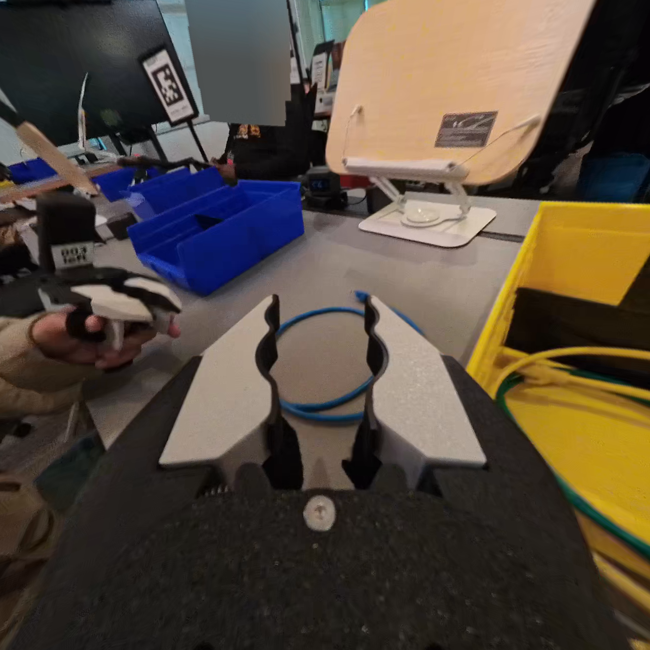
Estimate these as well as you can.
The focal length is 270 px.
Operator: please estimate depth for point (641,135)
Measure in mm. Use a full sentence.
Robot: The distance between the lens and point (641,135) is 1536 mm.
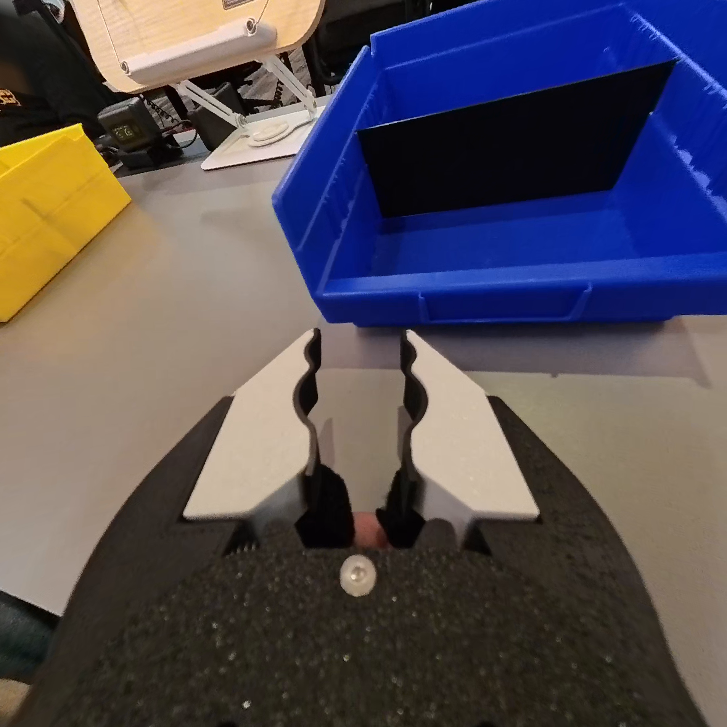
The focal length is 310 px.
Operator: please estimate depth for the yellow bin at (49,219)
Measure in mm. Use a full sentence.
Robot: The distance between the lens and the yellow bin at (49,219) is 398 mm.
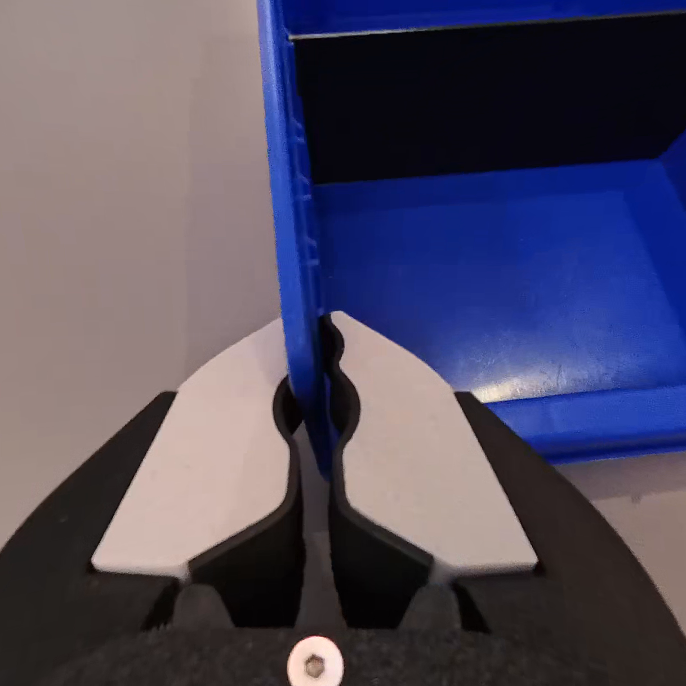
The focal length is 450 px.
Operator: please estimate depth for the blue bin at (297,257)
Measure in mm. Use a full sentence.
Robot: The distance between the lens and the blue bin at (297,257) is 109 mm.
